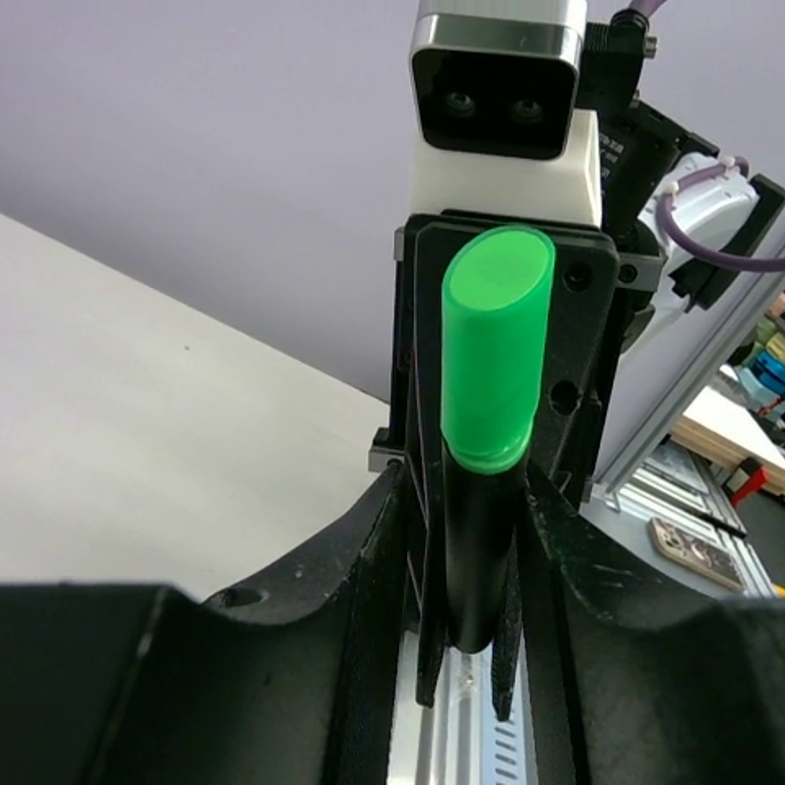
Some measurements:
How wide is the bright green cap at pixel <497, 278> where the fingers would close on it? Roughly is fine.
2 centimeters
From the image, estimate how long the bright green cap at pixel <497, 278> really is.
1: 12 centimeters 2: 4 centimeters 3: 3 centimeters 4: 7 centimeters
2
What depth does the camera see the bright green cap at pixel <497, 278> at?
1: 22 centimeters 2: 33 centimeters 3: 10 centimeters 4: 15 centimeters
3
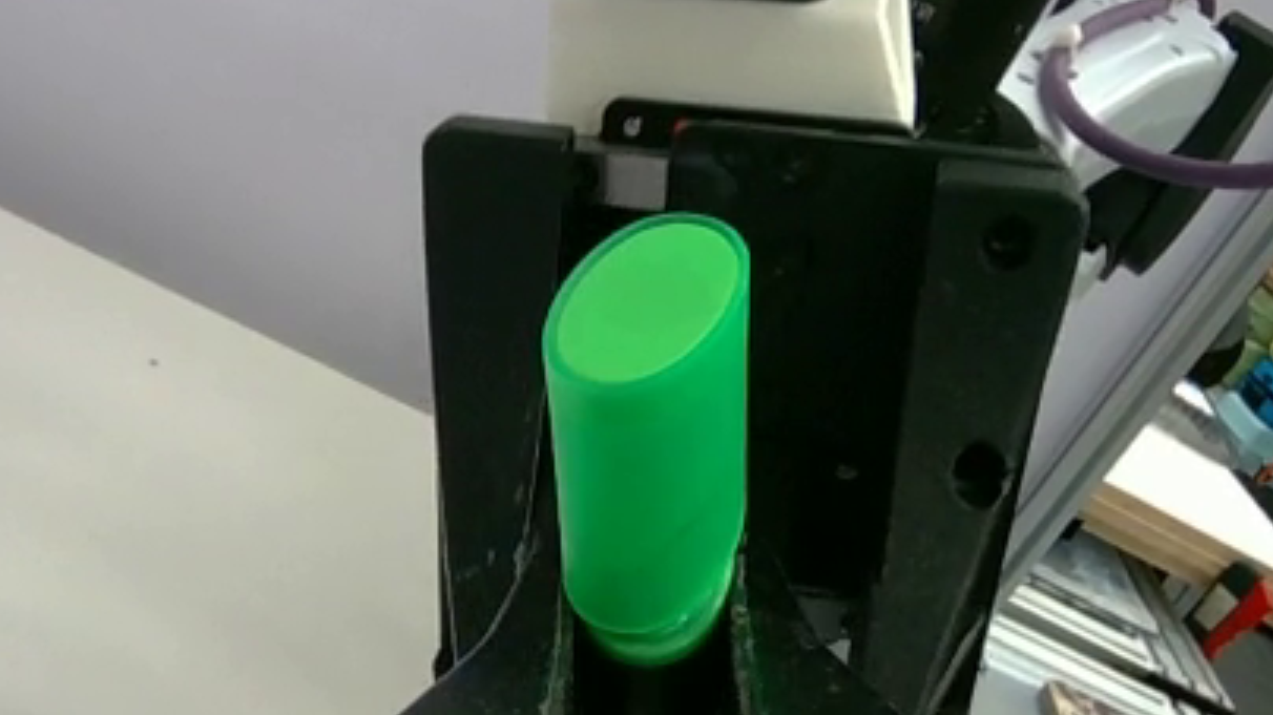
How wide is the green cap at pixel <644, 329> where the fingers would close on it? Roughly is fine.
2 centimeters
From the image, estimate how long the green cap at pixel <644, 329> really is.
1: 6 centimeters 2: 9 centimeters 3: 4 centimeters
3
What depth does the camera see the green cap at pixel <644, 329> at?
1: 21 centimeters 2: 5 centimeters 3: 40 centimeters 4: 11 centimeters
4
